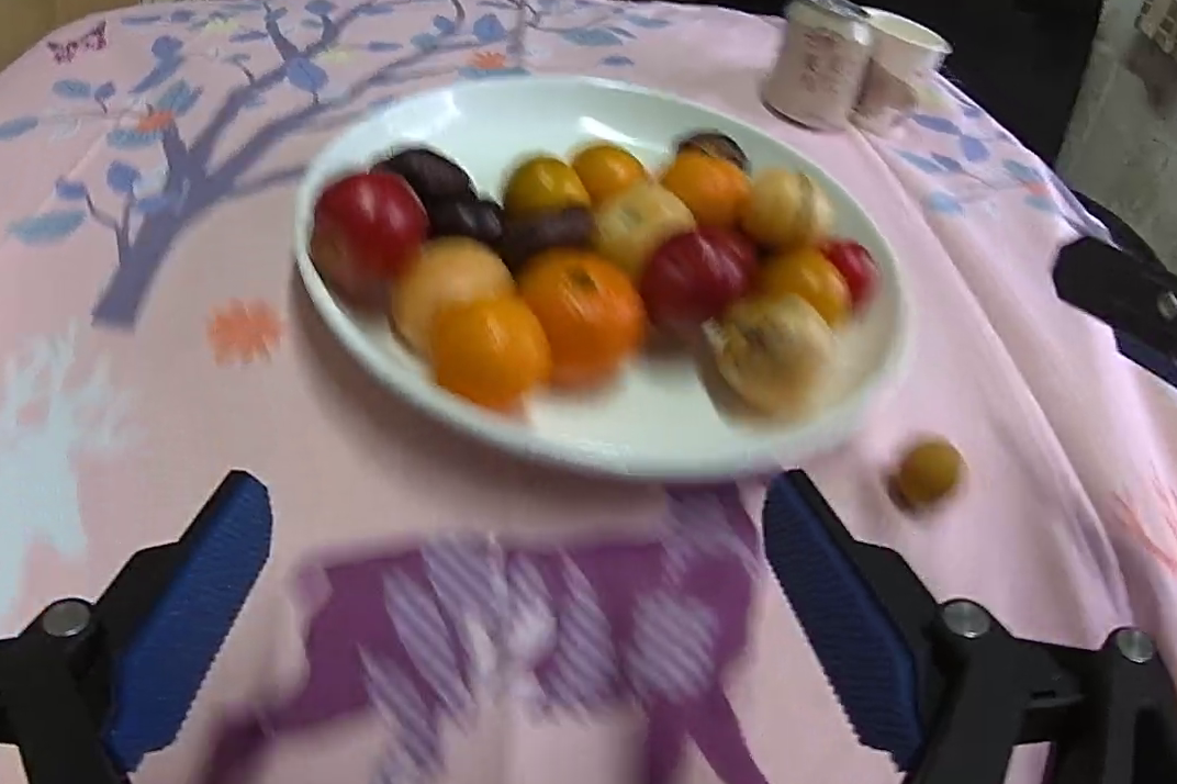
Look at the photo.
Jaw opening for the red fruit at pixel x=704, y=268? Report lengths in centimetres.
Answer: 3.1 centimetres
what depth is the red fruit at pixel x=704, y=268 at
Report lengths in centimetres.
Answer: 22.2 centimetres
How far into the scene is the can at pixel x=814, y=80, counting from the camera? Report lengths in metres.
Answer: 0.418 metres
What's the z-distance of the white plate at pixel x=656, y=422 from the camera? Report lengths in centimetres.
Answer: 22.5 centimetres
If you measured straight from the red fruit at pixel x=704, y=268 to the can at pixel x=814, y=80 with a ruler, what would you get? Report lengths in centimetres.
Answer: 28.1 centimetres
